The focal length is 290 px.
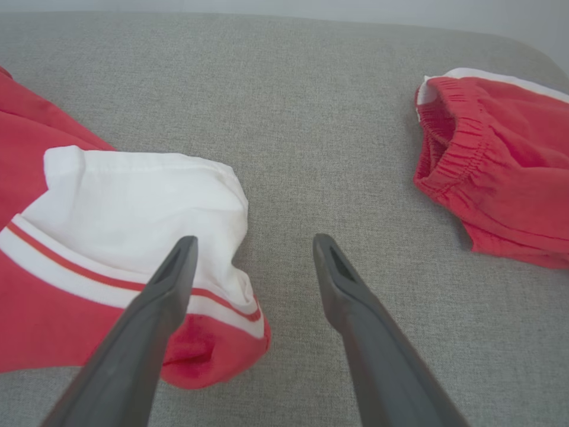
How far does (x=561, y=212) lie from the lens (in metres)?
0.172

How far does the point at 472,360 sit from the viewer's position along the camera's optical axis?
0.162 meters

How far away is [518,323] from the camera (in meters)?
0.174

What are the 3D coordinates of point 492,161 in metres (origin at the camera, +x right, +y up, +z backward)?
(0.108, 0.027, -0.157)

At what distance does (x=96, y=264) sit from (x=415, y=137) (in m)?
0.234

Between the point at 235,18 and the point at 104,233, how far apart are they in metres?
0.273

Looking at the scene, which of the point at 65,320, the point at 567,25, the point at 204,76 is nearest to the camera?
the point at 65,320

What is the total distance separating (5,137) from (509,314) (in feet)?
1.081

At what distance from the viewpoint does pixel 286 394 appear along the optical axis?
14.6 cm

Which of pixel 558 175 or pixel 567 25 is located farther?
pixel 567 25

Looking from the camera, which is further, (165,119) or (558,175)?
(165,119)

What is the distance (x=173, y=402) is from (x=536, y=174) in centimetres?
22.3

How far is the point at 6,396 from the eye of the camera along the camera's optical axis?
133mm

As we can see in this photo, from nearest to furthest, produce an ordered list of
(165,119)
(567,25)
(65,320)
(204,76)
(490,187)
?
1. (65,320)
2. (490,187)
3. (165,119)
4. (204,76)
5. (567,25)

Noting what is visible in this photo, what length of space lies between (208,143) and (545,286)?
0.245m

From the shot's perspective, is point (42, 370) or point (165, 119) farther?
point (165, 119)

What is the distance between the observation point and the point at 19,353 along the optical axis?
128 millimetres

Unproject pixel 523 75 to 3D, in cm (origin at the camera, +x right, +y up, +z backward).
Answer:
(24.1, 13.9, -30.8)

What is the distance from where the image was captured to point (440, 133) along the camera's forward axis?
202mm

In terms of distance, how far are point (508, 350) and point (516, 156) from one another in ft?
0.366

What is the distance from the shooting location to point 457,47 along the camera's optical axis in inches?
12.56

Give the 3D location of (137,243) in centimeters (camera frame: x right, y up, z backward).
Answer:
(-7.8, -1.6, -14.7)

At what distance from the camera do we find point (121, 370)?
5.8cm
